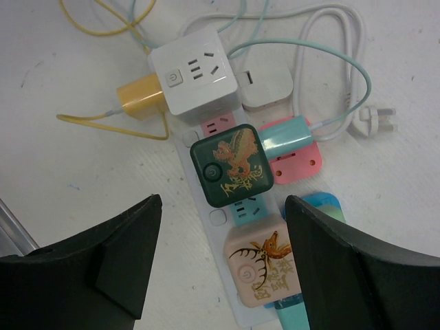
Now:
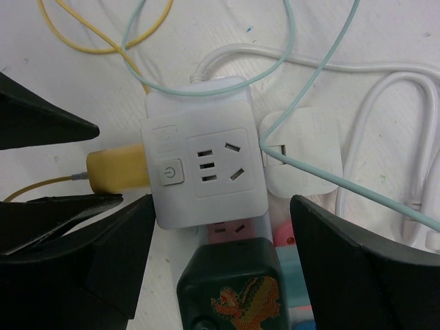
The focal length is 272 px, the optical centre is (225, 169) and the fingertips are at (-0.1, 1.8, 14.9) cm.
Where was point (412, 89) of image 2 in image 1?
[333, 20]
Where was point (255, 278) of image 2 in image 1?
[238, 131]
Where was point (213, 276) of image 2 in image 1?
[211, 137]
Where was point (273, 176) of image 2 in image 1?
[245, 93]
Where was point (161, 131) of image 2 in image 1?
[163, 55]
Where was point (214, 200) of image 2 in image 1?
[203, 89]
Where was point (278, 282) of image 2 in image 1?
[253, 130]
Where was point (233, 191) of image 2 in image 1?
[214, 81]
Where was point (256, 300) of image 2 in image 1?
[241, 145]
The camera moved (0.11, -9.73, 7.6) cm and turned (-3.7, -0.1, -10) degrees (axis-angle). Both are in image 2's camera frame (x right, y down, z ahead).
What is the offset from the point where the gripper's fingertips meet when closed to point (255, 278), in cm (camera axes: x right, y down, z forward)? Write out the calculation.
Match in image 1: (238, 131)
Lens distortion: small
With the camera's turn undone = (238, 131) rotated by (3.7, 0.1, 10) degrees = (247, 116)
Disparity in y = 116 - 278 = -162 px
Pixels from centre = 116 - 169 = -53 px
Depth = (focal length * move down - pixels from centre * move ahead) / disparity = (272 * (-9.73) - (-53) * 7.6) / (-162) = (-2646.56 - (-402.8)) / (-162) = -2243.76 / (-162) = 13.9 cm
Right of the camera = (x - centre x) * depth / focal length = (255 - 225) * 13.9 / 272 = 1.5 cm
Down from the camera = (y - centre y) * depth / focal length = (278 - 169) * 13.9 / 272 = 5.6 cm
Offset = (right, down, depth) - fingertips = (1.5, 5.6, 13.9) - (-0.1, 1.8, 14.9) = (1.6, 3.8, -1.0) cm
If I closed now, would that point be between the fingertips? maybe
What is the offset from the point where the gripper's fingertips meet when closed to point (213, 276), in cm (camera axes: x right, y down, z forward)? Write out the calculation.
Match in image 1: (211, 137)
Lens distortion: small
With the camera's turn undone = (211, 137) rotated by (3.7, 0.1, 10) degrees = (219, 117)
Disparity in y = 117 - 276 = -159 px
Pixels from centre = 117 - 169 = -52 px
Depth = (focal length * move down - pixels from centre * move ahead) / disparity = (272 * (-9.73) - (-52) * 7.6) / (-159) = (-2646.56 - (-395.2)) / (-159) = -2251.36 / (-159) = 14.2 cm
Right of the camera = (x - centre x) * depth / focal length = (213 - 225) * 14.2 / 272 = -0.6 cm
Down from the camera = (y - centre y) * depth / focal length = (276 - 169) * 14.2 / 272 = 5.6 cm
Offset = (right, down, depth) - fingertips = (-0.6, 5.6, 14.2) - (-0.1, 1.8, 14.9) = (-0.5, 3.8, -0.7) cm
If I closed now, would that point be between the fingertips? no
